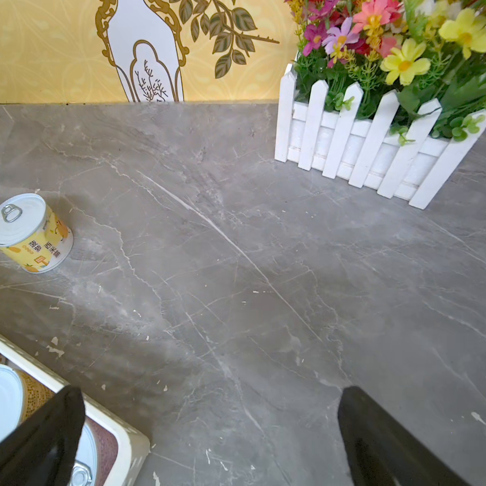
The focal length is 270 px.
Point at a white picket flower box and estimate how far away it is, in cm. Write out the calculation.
Location: (347, 147)
Edge pixels: (370, 187), (389, 92)
Size in the image = sqrt((389 - 370)**2 + (187 - 92)**2) = 97 px
True size ~ 11.6 cm
Depth = focal length * true size / size in the image = 270 * 11.6 / 97 = 32.3 cm
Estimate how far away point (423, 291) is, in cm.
29.1
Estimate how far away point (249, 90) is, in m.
0.51
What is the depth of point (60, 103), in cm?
60.7
